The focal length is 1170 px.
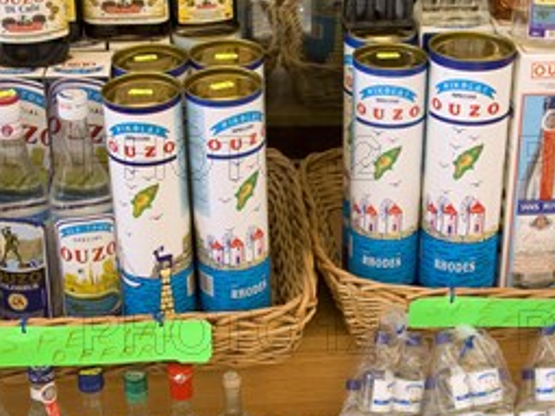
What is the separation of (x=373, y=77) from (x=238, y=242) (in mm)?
307

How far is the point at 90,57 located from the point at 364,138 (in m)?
0.43

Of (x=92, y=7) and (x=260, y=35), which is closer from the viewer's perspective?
(x=92, y=7)

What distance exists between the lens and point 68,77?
1712mm

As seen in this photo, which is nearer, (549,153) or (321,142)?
(549,153)

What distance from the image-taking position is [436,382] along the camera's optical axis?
186 centimetres

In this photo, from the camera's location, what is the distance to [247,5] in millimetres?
2350

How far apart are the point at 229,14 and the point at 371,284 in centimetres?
48

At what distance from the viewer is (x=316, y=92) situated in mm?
2407

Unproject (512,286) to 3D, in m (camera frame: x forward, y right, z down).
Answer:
(1.86, 0.38, 0.13)

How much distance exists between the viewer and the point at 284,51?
2370mm

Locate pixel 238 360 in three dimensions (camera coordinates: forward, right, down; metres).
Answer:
(1.79, -0.06, 0.23)

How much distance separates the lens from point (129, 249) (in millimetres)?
1676

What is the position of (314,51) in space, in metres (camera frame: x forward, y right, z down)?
(2.40, 0.08, -0.32)

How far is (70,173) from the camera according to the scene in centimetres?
173

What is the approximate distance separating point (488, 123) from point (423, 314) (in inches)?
12.5

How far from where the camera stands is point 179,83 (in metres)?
1.65

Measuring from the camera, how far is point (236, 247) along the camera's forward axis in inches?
67.0

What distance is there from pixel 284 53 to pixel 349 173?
0.63 m

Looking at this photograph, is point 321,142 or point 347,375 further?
point 321,142

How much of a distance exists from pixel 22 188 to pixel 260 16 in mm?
805
